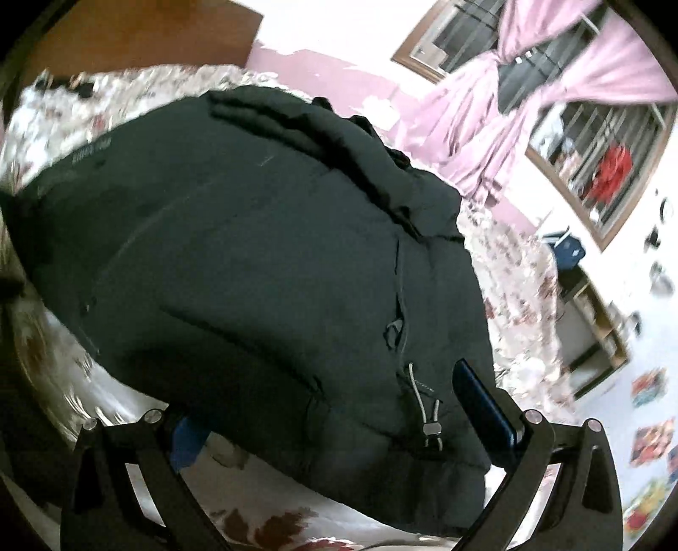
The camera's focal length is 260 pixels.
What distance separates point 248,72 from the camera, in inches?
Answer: 42.6
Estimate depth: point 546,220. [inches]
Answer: 48.0
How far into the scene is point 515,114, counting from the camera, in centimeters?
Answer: 96.1
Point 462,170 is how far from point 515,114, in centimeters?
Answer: 51.0
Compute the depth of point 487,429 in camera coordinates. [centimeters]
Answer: 7.6
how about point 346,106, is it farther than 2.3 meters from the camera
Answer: no
